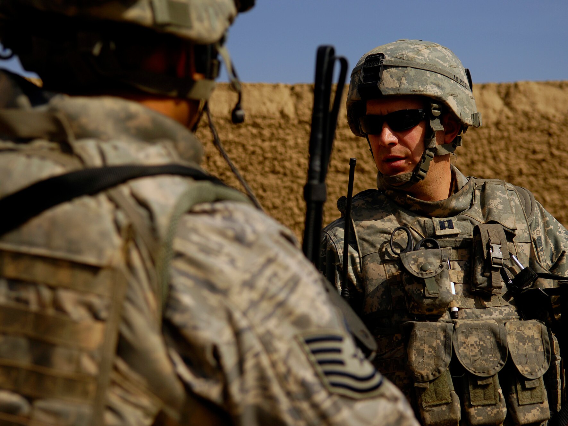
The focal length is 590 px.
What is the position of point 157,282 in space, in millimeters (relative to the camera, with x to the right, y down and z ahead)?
(-203, 111, 948)

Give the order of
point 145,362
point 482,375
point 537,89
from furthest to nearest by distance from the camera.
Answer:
point 537,89
point 482,375
point 145,362

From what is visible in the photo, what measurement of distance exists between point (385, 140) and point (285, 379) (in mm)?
1859

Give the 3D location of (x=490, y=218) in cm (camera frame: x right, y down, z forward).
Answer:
(93, 2, 268)

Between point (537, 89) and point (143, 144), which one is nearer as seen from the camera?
point (143, 144)

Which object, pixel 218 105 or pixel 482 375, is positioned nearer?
pixel 482 375

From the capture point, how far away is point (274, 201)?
5445 mm

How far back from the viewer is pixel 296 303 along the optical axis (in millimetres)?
1005

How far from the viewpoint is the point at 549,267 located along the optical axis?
2.63 m

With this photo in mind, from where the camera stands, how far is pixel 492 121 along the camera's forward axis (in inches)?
207

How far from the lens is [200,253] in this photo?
978 mm

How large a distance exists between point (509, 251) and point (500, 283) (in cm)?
16

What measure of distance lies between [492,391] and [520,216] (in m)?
0.79

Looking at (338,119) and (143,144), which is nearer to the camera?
(143,144)

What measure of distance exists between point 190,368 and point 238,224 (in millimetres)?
255

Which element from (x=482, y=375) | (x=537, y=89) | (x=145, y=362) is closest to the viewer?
(x=145, y=362)

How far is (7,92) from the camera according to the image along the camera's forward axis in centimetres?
112

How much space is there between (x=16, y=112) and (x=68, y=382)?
0.47 metres

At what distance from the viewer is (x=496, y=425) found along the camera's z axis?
2.41m

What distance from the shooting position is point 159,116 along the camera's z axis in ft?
3.61

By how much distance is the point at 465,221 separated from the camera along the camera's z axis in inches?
106

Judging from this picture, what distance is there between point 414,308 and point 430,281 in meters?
0.14

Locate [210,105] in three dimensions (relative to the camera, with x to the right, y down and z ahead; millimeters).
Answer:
(-673, -990, 5427)
